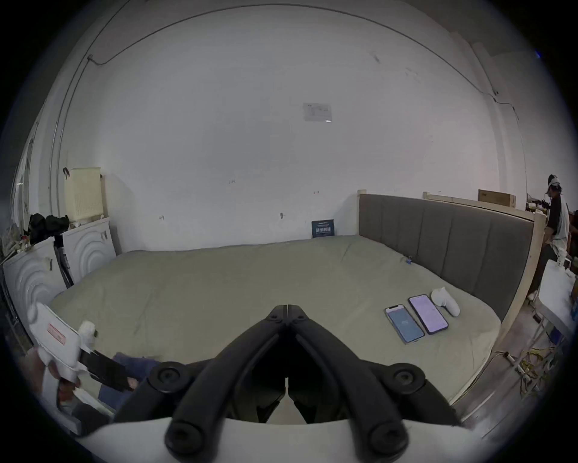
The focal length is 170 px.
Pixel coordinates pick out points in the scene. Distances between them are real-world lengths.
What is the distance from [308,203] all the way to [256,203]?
0.374 meters

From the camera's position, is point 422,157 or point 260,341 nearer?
point 260,341

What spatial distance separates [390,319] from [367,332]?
0.281 ft

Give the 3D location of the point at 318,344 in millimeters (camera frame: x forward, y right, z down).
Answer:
(65, 13, 50)

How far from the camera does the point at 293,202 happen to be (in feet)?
4.004

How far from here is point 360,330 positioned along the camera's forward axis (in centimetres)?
38.0

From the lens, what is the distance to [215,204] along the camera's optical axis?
3.811ft

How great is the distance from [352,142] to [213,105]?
1.113 meters

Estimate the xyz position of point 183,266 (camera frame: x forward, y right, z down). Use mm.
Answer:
(832, -594, 192)

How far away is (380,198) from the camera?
0.920 metres

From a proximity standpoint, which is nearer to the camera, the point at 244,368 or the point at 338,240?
the point at 244,368

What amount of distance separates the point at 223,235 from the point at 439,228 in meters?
1.289

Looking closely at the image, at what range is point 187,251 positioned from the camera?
1.093m

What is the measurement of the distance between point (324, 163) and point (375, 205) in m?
0.480

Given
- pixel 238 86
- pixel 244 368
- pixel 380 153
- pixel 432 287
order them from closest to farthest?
pixel 244 368 < pixel 432 287 < pixel 238 86 < pixel 380 153

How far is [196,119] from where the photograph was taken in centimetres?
99.5

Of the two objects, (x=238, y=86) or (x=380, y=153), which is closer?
(x=238, y=86)

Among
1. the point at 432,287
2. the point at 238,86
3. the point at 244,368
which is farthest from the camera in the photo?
the point at 238,86

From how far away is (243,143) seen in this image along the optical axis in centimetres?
108.5

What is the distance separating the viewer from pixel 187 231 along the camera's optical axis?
117.7 cm

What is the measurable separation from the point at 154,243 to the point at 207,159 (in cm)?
83.3

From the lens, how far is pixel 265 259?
0.900 meters

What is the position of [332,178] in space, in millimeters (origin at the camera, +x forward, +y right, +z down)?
(1208, 320, -396)
